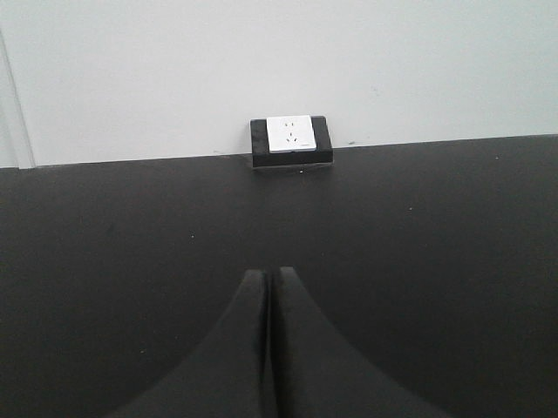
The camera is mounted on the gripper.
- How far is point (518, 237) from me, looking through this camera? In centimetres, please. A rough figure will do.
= 51
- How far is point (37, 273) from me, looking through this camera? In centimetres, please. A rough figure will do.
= 48
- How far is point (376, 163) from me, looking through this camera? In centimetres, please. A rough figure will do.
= 77
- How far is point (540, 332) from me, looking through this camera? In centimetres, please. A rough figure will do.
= 36
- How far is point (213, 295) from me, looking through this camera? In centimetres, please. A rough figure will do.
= 43
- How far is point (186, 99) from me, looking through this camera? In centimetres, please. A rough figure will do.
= 81
